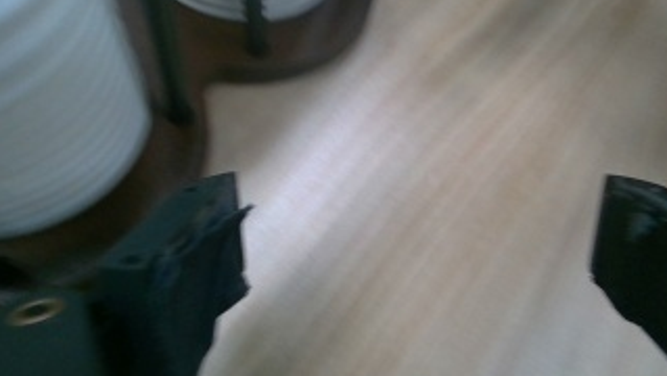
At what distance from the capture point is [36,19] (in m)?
0.085

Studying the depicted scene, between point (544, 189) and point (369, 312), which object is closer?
point (369, 312)

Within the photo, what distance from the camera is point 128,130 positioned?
13.2 centimetres

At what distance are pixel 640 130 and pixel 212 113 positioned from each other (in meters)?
0.186

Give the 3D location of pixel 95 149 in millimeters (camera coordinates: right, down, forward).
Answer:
(-61, -10, 122)

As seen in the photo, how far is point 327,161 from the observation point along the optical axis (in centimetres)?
16.3

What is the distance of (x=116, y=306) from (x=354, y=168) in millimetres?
108

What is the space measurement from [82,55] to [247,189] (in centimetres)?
6.5

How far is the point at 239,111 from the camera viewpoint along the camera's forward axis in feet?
0.545

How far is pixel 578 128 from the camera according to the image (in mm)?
190

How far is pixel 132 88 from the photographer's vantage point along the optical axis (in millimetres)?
130

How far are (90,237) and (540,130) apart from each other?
168 millimetres

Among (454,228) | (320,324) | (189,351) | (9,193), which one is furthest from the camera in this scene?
(454,228)

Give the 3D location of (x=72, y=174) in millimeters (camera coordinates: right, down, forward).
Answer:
(-65, -3, 120)

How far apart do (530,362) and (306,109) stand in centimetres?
11.8

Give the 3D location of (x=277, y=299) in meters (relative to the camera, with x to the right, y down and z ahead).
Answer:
(-0.017, 0.034, 0.140)

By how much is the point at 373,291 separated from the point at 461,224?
4.2 cm

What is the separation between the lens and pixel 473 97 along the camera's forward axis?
7.39 inches

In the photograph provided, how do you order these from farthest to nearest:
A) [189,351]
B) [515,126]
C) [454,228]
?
[515,126] > [454,228] > [189,351]

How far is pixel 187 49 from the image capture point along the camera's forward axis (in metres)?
0.161

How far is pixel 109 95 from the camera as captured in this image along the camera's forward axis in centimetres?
11.8

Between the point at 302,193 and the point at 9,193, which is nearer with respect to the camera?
the point at 9,193

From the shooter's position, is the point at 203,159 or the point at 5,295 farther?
the point at 203,159
